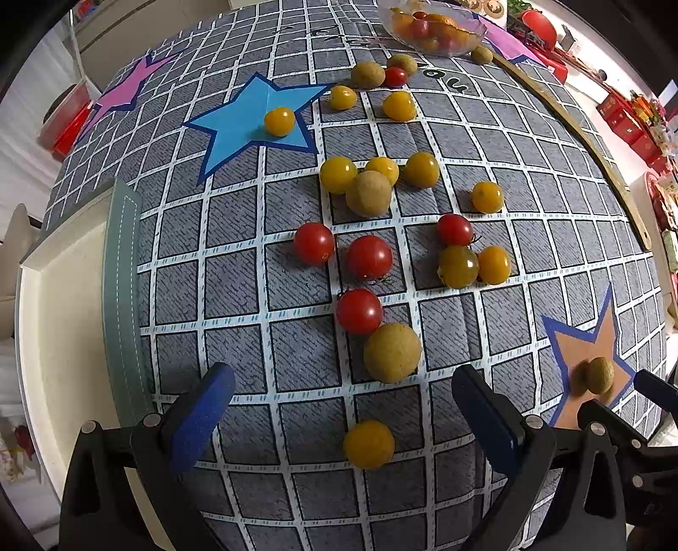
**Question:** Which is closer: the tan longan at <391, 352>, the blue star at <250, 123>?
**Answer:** The tan longan.

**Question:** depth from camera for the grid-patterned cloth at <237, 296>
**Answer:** Roughly 0.131 m.

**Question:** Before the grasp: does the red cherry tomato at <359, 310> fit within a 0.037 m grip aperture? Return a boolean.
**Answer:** True

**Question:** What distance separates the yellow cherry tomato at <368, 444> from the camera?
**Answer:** Roughly 0.103 m.

